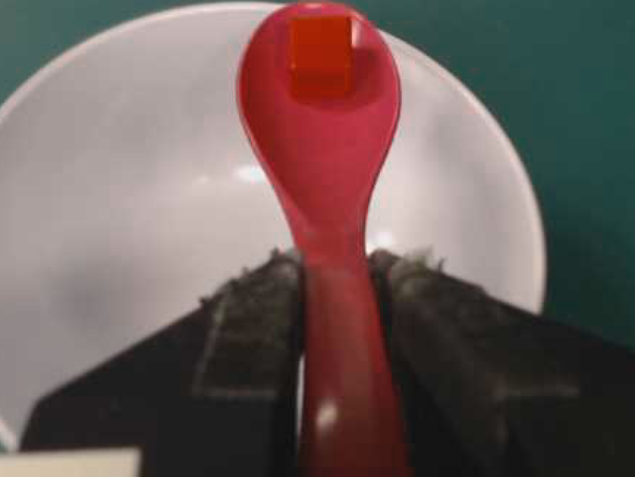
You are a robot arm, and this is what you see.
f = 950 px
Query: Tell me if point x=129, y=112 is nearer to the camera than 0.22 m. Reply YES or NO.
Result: NO
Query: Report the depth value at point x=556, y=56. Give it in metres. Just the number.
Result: 0.358
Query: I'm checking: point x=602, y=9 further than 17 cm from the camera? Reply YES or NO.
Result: YES
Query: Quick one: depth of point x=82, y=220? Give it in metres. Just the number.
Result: 0.284
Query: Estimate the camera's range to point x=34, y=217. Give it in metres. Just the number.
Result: 0.268
